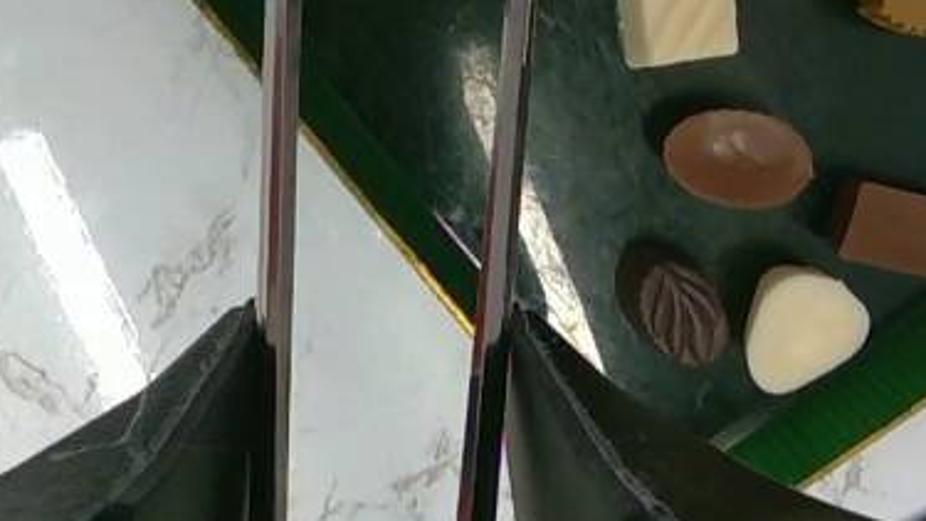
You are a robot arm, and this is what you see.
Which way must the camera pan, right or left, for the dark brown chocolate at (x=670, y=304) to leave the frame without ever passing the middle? left
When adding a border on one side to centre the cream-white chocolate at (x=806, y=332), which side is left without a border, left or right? left
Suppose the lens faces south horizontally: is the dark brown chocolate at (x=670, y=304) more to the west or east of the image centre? west
